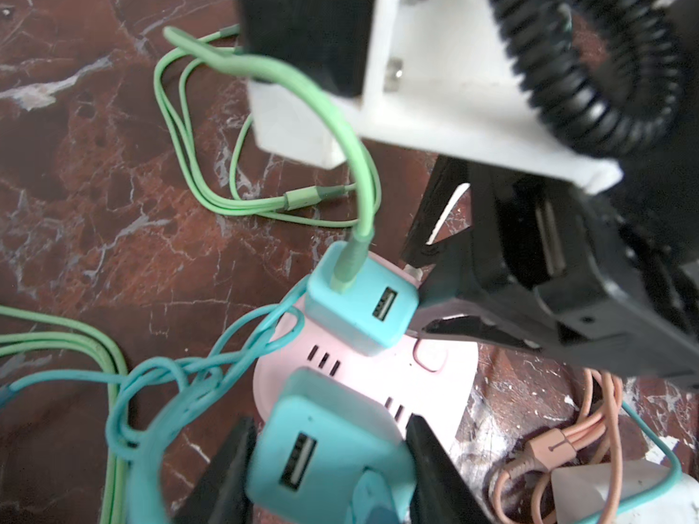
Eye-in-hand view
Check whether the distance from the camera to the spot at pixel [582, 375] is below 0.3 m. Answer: Yes
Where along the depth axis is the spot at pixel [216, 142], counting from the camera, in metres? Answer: Approximately 0.216 m
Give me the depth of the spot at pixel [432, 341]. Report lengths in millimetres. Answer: Approximately 167 mm
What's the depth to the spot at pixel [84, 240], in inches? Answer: Approximately 7.1 in
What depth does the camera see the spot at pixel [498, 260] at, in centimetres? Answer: Approximately 8.6 cm
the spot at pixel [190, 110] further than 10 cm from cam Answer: Yes
